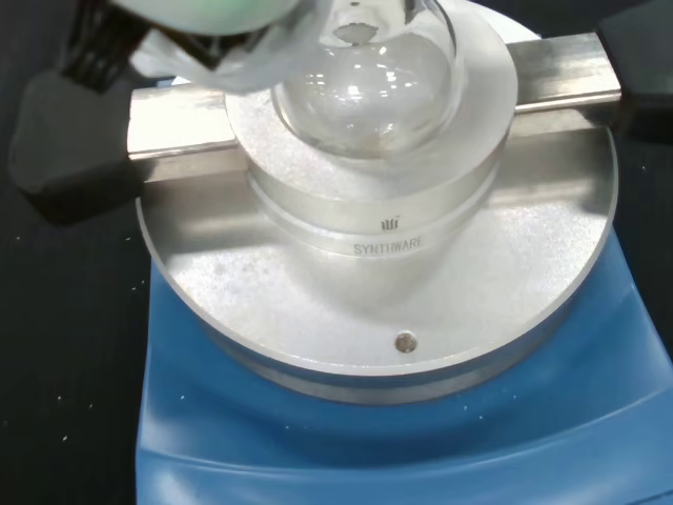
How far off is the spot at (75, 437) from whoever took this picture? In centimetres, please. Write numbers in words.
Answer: Twenty-five centimetres
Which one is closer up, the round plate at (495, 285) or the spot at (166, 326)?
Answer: The round plate at (495, 285)
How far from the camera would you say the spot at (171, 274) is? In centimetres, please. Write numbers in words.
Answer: Eighteen centimetres
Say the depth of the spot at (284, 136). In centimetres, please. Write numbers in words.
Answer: Seventeen centimetres
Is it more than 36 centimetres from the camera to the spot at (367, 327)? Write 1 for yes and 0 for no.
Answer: 0
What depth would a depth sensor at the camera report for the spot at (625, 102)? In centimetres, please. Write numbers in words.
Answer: Seventeen centimetres
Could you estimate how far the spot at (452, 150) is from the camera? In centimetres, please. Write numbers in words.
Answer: Sixteen centimetres
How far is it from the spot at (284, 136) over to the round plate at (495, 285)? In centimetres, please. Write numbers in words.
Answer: Seven centimetres
